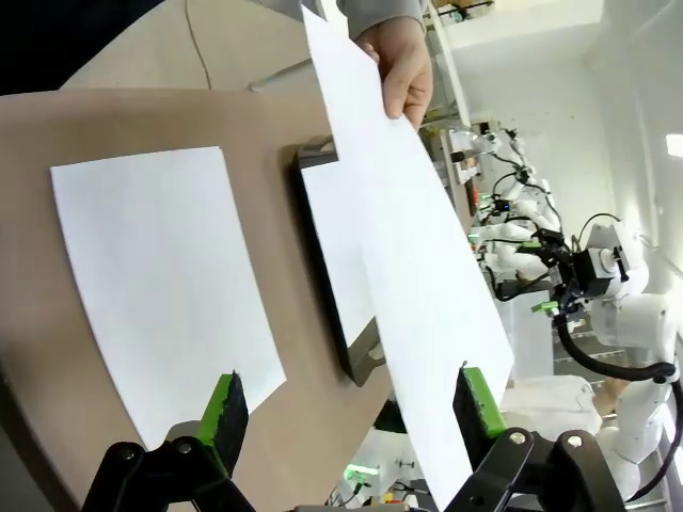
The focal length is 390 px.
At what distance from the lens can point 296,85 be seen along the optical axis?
1.95 meters

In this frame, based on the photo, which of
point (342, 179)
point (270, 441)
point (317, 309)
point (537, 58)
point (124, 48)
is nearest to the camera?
point (270, 441)

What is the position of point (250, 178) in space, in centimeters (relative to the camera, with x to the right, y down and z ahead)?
(-11.0, -10.2, 46.2)

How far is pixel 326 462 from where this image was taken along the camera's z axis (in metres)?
0.53

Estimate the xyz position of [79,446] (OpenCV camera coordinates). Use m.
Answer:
(-0.202, 0.145, 0.227)

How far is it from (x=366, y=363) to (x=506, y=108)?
14.878 ft

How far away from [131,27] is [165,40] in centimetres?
18.9

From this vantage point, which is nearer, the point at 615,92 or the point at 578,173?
the point at 615,92

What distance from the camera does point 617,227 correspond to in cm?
47.8

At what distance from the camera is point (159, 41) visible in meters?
1.33

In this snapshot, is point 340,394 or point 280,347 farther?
point 340,394

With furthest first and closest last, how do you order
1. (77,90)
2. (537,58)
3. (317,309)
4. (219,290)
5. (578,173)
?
(578,173) > (537,58) > (317,309) > (219,290) > (77,90)

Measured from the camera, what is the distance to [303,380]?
20.17 inches

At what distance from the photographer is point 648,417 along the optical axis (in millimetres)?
562

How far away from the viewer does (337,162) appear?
0.67 m

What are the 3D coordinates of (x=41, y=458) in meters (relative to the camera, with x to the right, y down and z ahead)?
(-0.217, 0.144, 0.192)

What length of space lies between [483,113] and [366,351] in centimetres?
448.0

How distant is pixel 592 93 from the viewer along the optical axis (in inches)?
143.05

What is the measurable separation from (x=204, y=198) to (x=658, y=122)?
3815mm

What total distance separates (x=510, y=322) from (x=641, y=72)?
270.6 cm

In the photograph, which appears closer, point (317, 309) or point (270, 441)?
point (270, 441)

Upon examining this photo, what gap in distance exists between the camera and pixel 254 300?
44.6 centimetres

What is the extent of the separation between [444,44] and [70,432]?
3656 mm
